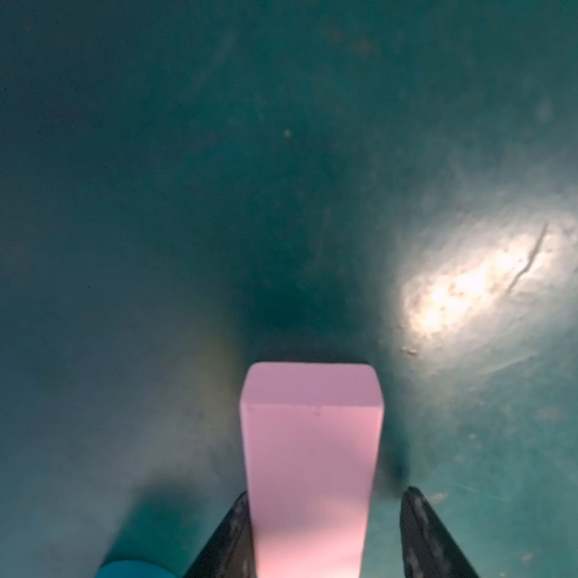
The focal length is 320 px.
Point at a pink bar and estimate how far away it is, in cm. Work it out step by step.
Position in the image: (313, 450)
Endpoints: (245, 470), (374, 470)
Apparent size = 374 - 245 = 129 px
True size: about 2.8 cm
Distance from the camera = focal length * true size / apparent size = 320 * 2.8 / 129 = 6.9 cm
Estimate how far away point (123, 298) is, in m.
0.071
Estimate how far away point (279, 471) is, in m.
0.069
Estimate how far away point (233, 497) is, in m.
0.100
